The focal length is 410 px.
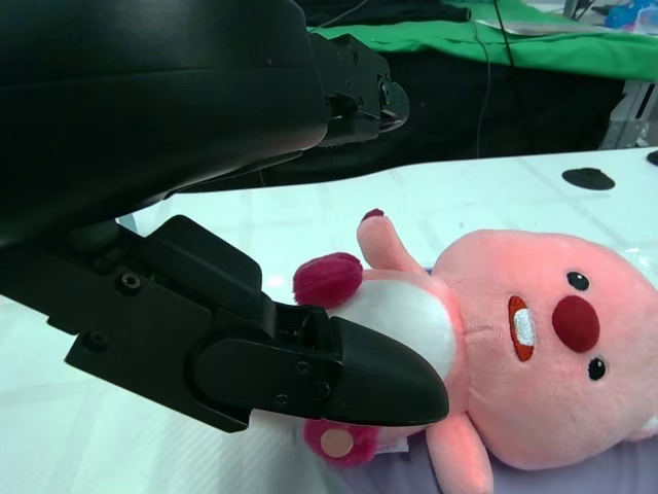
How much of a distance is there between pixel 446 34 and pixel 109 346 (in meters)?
0.846

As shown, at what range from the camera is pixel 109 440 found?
230 millimetres

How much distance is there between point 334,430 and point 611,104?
900 mm

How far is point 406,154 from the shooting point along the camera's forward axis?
80.9 cm

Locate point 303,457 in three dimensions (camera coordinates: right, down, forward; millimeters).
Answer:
(-17, 116, 223)

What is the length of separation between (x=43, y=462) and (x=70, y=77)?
250 millimetres

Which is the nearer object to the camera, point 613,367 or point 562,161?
point 613,367

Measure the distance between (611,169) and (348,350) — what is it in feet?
1.861

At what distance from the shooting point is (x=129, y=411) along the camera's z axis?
0.246m

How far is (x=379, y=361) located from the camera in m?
0.100

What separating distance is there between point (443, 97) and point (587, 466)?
673 millimetres

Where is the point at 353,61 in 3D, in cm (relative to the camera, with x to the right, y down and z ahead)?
(0.5, -5.3, 11.6)

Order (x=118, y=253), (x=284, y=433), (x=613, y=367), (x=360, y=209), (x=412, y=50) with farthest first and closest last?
(x=412, y=50), (x=360, y=209), (x=284, y=433), (x=613, y=367), (x=118, y=253)

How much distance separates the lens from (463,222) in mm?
423

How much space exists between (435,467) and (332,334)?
133 millimetres

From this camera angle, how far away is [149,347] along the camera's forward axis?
0.082 meters

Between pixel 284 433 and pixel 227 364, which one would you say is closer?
pixel 227 364

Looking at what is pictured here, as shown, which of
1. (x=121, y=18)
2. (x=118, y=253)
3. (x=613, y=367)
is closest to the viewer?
(x=121, y=18)

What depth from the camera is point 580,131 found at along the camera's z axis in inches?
31.99

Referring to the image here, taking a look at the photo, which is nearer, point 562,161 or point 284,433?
point 284,433

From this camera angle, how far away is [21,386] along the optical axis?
259 mm

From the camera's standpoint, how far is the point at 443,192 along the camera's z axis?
18.72 inches

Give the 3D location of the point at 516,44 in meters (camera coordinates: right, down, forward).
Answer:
(0.331, -0.368, 0.734)
